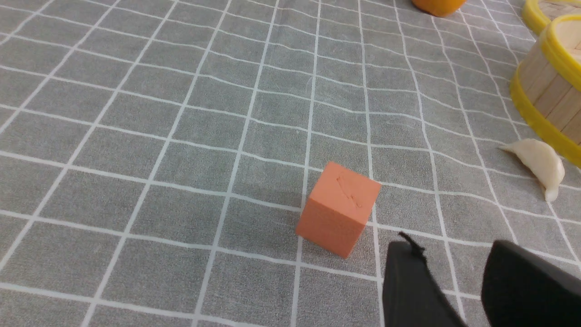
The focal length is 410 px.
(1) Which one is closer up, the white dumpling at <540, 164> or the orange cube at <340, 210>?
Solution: the orange cube
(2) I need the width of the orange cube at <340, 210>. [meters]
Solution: about 0.034 m
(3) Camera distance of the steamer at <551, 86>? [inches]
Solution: about 14.9 in
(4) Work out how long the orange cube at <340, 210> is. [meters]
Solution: about 0.049 m
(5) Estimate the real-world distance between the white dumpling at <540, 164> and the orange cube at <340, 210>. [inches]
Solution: about 8.5 in
